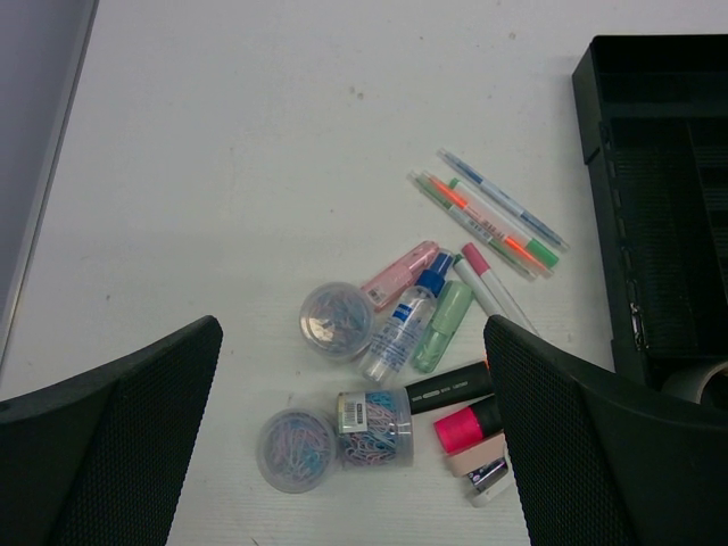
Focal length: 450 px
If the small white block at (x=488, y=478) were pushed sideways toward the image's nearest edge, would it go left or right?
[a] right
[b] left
[a]
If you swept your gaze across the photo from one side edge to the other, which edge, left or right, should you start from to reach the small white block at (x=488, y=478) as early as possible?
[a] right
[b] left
[a]
